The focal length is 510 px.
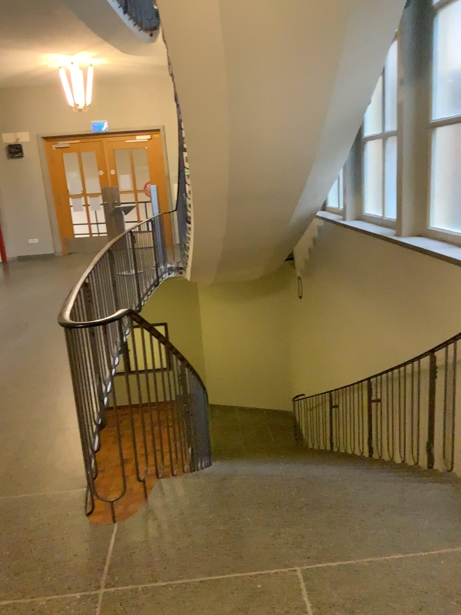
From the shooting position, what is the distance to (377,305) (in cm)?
474

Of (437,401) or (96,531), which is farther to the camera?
(437,401)

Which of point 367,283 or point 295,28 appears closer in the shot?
point 295,28

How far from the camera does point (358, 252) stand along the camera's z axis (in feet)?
16.3

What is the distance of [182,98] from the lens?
3859mm

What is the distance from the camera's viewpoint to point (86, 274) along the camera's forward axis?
3660 millimetres

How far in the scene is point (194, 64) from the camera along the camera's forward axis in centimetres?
347

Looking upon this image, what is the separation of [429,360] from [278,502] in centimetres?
207

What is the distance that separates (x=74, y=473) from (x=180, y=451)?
0.62 metres

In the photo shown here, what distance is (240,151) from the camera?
439cm

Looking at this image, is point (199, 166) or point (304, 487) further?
point (199, 166)

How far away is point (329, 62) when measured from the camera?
3467 millimetres

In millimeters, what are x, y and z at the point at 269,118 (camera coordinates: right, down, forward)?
(308, -1428, 3977)

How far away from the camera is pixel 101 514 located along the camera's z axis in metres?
2.26

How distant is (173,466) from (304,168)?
3.10m

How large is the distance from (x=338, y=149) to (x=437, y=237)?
124 centimetres

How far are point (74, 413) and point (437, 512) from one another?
2.03 meters

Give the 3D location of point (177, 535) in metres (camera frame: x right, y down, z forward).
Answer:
(-0.21, 0.97, 2.10)

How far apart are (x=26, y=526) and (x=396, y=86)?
162 inches

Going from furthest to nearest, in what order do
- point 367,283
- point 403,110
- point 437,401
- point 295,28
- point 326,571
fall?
point 367,283, point 403,110, point 437,401, point 295,28, point 326,571

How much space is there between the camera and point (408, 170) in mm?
4266

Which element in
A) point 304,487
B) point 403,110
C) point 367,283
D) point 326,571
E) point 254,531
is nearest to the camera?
point 326,571

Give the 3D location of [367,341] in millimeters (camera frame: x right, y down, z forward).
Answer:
(1342, 393, 4957)
